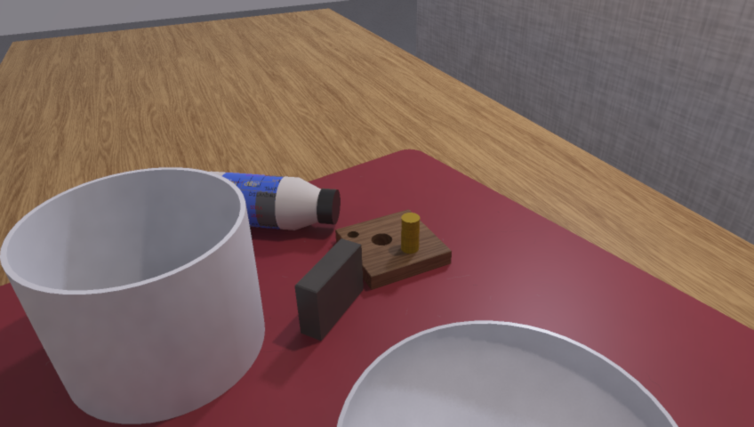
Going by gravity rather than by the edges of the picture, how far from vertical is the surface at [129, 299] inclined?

Approximately 0 degrees

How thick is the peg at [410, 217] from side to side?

Approximately 0.5 inches

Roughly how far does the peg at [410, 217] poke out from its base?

Approximately 1.1 inches

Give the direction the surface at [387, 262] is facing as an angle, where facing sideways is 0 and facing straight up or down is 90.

Approximately 90 degrees

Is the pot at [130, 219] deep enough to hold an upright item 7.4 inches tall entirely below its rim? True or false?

False

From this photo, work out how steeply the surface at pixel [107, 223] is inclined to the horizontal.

Approximately 90 degrees

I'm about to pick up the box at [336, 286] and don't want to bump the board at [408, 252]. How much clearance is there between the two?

Approximately 0.2 inches

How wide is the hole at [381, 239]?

Approximately 0.7 inches

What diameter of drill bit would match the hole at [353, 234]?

Approximately 0.4 inches

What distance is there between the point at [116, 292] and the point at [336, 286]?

Approximately 5.5 inches

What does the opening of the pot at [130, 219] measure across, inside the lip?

Approximately 4.8 inches

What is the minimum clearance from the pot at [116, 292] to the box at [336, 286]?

Approximately 0.9 inches

